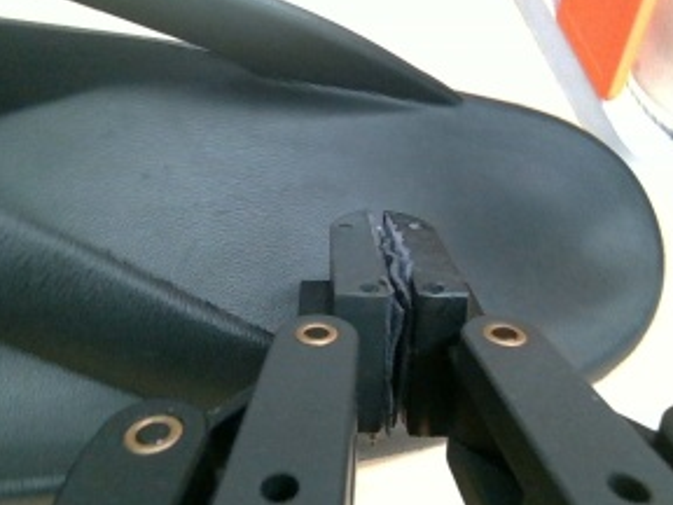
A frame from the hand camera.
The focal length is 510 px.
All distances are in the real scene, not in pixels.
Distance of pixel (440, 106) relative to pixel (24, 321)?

13.6 cm

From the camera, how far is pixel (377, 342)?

8.2 cm

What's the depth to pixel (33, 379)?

10.1 cm

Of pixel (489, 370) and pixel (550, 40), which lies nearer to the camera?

Pixel (489, 370)

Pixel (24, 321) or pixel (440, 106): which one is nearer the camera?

Pixel (24, 321)

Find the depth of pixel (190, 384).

10.5 cm

